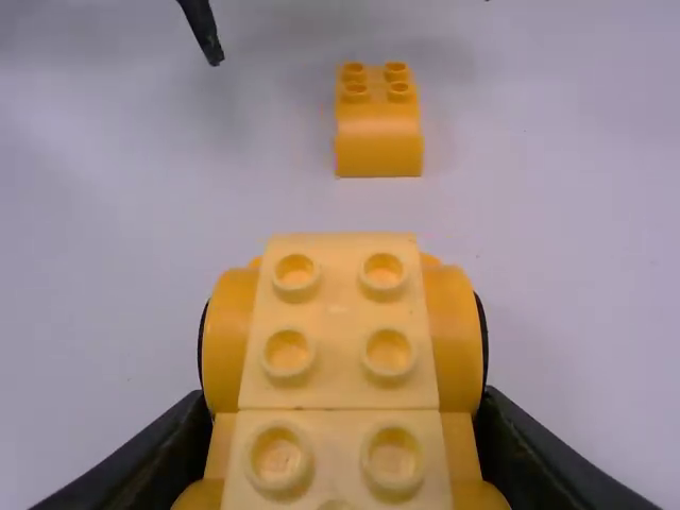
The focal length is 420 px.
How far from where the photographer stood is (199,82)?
8.50 inches

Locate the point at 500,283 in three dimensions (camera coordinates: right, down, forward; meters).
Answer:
(0.049, 0.007, 0.129)

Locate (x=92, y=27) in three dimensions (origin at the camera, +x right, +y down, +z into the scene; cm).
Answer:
(-16.1, -15.1, 26.7)

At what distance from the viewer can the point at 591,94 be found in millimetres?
196

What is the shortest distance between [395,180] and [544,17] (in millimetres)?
182

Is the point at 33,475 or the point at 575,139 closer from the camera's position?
the point at 33,475

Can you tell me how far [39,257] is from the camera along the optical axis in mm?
142

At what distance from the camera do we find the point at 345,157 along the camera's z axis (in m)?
0.158

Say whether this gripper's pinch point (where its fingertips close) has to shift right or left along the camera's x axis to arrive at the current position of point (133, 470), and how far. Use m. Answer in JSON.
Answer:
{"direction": "left", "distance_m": 0.032}

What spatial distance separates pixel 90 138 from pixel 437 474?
0.652 ft

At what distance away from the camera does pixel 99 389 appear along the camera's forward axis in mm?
111

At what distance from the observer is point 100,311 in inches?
5.00

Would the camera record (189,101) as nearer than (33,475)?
No

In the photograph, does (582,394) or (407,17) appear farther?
(407,17)

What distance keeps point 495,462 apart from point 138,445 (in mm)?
64

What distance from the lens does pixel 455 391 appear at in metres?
0.079

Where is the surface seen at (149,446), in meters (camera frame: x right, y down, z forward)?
(-0.031, 0.030, 0.067)

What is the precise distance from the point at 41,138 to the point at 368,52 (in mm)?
168

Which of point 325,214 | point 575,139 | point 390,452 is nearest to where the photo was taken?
point 390,452

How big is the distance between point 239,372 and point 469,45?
0.749ft

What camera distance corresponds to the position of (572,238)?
0.457ft

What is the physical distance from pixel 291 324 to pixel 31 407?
0.277 ft

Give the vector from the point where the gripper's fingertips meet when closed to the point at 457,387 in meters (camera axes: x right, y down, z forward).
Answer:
(0.021, -0.011, -0.016)

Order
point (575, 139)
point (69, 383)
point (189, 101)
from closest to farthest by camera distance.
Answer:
point (69, 383) < point (575, 139) < point (189, 101)

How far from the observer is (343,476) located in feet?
0.197

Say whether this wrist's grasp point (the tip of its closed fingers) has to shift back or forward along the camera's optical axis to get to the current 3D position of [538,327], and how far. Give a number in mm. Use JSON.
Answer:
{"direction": "forward", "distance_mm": 24}

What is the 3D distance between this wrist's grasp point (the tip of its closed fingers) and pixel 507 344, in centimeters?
5.1
